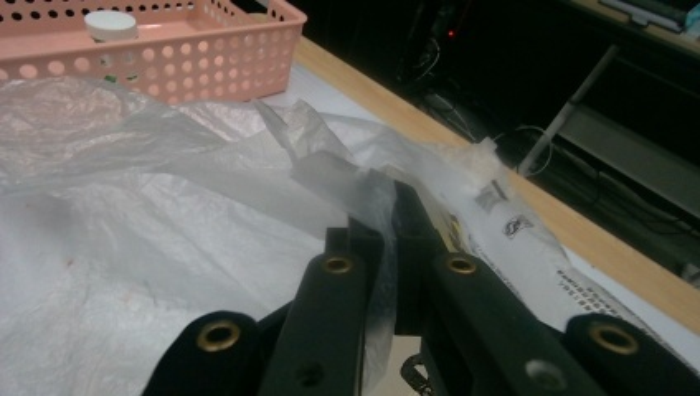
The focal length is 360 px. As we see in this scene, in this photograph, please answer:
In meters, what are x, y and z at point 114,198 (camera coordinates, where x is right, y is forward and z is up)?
(-0.150, 0.227, -0.001)

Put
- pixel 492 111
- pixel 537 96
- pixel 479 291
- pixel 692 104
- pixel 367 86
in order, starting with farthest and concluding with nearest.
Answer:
1. pixel 492 111
2. pixel 537 96
3. pixel 692 104
4. pixel 367 86
5. pixel 479 291

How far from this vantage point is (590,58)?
129.6 cm

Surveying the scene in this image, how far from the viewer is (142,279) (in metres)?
0.219

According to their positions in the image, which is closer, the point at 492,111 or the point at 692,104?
the point at 692,104

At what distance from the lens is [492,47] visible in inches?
67.07

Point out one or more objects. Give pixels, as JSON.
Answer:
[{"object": "film", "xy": [364, 198]}]

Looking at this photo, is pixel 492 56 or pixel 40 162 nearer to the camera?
pixel 40 162

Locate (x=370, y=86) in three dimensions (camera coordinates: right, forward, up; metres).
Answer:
(0.030, 0.505, 0.156)

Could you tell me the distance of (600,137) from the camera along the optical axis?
4.544 feet

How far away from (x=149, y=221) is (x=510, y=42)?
177.4 centimetres

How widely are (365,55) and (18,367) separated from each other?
4.910 feet

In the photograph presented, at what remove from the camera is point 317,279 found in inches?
2.71

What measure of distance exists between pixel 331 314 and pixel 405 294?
0.026 metres

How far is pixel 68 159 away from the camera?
8.64 inches

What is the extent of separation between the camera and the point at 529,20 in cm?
150.5

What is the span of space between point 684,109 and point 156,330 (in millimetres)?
1611

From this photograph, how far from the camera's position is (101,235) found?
0.229 metres
